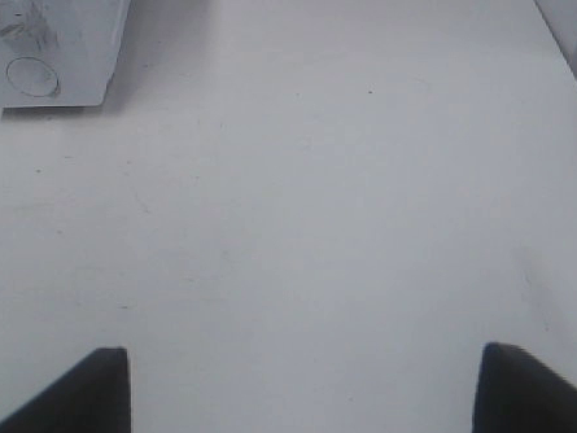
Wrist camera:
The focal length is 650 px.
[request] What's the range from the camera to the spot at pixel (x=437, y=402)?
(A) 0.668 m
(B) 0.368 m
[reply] (B)
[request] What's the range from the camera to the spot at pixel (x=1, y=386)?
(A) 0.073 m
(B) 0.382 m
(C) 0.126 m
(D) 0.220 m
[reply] (B)
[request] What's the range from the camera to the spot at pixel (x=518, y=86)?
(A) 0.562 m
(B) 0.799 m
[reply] (A)
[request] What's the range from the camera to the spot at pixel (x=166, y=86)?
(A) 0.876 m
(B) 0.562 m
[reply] (B)
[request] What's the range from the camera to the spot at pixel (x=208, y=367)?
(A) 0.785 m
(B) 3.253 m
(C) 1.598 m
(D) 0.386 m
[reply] (D)
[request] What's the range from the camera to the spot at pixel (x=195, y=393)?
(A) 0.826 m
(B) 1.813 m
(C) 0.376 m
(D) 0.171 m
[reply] (C)
